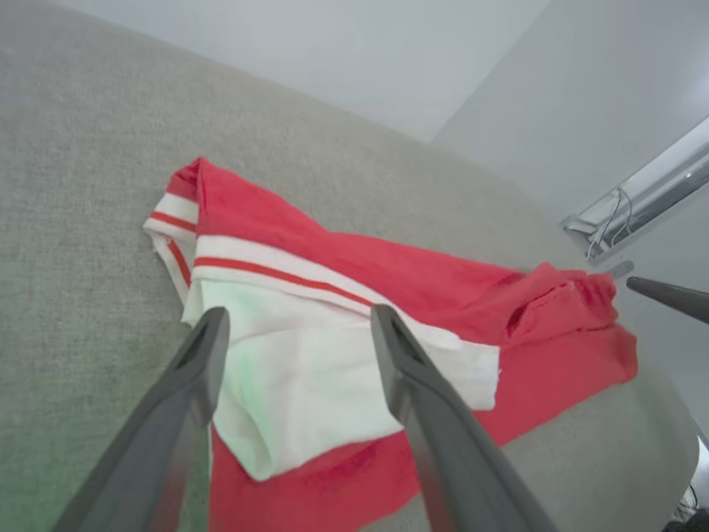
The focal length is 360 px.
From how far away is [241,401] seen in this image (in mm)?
121

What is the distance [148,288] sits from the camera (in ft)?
0.468

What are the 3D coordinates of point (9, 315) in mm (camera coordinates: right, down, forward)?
(-117, 17, 108)

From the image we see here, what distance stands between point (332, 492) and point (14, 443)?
4.17 inches

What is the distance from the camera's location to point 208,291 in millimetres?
128

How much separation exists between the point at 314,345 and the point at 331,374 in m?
0.013

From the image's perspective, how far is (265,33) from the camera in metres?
0.487

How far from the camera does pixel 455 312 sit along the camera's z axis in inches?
9.10

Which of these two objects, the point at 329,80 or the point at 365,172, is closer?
the point at 365,172

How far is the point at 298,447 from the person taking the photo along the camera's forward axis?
0.412ft

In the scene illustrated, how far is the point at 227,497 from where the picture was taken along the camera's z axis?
114 mm

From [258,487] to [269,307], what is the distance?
6.1 centimetres

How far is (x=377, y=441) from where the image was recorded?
151mm

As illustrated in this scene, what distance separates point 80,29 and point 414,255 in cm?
27.7

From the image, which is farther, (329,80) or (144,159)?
(329,80)

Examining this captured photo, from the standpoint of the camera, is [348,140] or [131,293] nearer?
[131,293]

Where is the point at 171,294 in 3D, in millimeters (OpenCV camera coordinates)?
(-78, 12, 147)

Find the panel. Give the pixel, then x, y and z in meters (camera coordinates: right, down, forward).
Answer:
(308, 369), at (-0.017, 0.039, 0.136)
